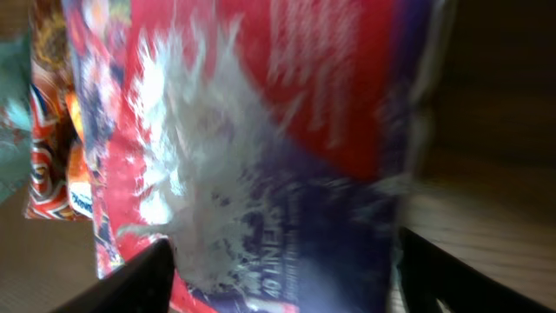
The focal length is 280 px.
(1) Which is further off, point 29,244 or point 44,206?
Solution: Point 29,244.
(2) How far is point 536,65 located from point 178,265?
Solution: Roughly 138 mm.
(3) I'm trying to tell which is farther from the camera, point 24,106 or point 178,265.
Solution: Point 24,106.
